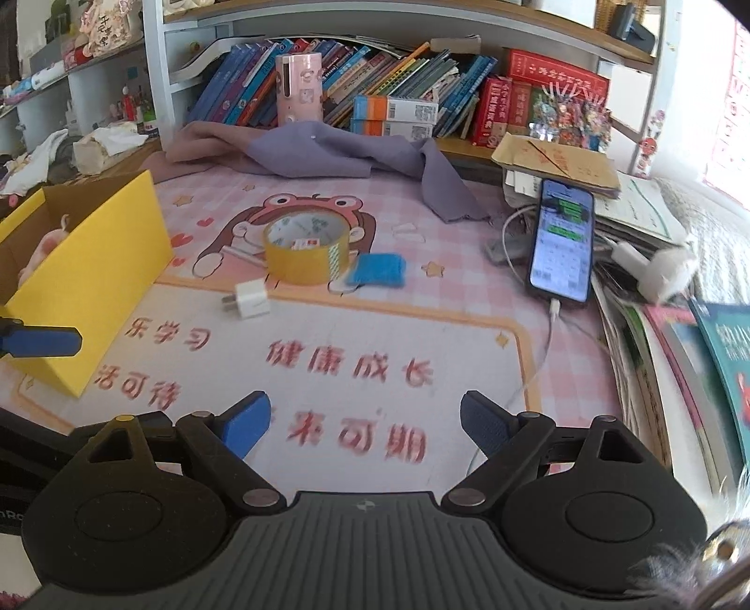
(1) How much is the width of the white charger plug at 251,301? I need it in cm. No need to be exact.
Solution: 3 centimeters
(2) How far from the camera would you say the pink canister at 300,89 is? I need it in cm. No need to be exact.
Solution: 51 centimeters
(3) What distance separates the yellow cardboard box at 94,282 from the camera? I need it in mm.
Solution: 250 millimeters
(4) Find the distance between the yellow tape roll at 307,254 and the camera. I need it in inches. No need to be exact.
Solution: 13 inches
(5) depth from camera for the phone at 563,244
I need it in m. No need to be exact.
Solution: 0.34 meters
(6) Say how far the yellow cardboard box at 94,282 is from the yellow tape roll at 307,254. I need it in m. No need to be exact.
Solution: 0.21 meters
